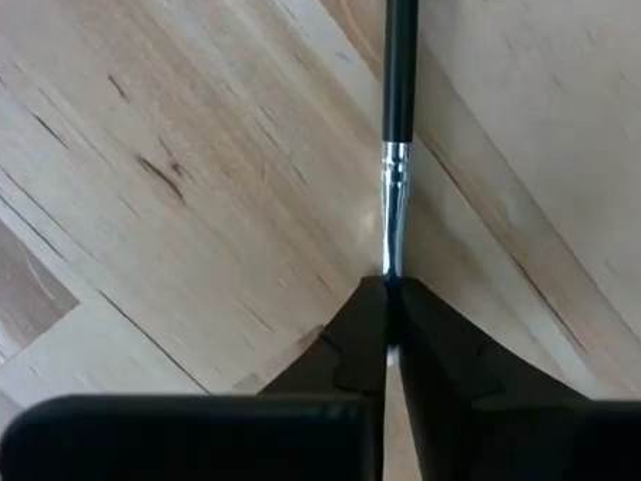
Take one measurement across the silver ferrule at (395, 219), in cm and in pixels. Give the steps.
Actual size ≈ 2.7 cm
Edge pixels: (395, 143), (395, 275)
Size in pixels = 275 − 143 = 132 px
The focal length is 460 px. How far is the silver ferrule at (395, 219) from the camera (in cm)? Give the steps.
Distance = focal length × actual size ÷ size in pixels = 460 × 2.7 ÷ 132 = 9.4 cm
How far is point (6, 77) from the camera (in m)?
0.085
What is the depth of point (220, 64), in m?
0.085
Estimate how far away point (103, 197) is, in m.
0.091
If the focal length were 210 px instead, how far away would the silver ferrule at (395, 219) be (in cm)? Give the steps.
Distance = focal length × actual size ÷ size in pixels = 210 × 2.7 ÷ 132 = 4.3 cm
